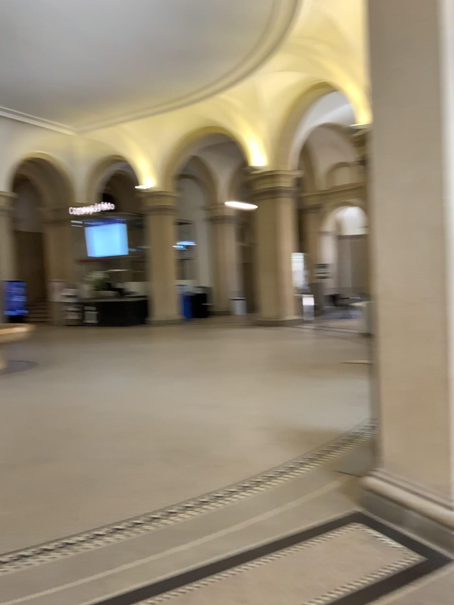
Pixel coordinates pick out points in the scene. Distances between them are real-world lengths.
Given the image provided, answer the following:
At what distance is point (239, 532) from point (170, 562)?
47 centimetres

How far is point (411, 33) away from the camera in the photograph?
2.80 metres

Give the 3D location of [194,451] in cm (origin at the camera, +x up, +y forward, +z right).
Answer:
(-133, 444, -30)

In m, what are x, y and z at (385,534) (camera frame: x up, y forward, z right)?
(-1.34, 2.90, 0.90)

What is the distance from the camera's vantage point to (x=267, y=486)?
11.9 feet

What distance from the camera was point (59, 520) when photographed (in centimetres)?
327

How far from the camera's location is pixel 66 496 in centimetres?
363

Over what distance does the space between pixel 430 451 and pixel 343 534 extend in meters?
0.70

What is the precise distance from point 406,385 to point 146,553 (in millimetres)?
1775

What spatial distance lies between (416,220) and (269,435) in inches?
105

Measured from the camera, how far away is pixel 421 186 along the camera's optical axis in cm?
281

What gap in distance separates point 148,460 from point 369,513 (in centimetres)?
190

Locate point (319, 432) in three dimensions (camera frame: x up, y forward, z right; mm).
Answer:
(-1244, 4766, 862)

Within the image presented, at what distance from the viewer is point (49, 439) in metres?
4.89

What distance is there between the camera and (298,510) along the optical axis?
3230 millimetres

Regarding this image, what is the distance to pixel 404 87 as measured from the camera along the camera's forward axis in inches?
113

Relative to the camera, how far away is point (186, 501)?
136 inches
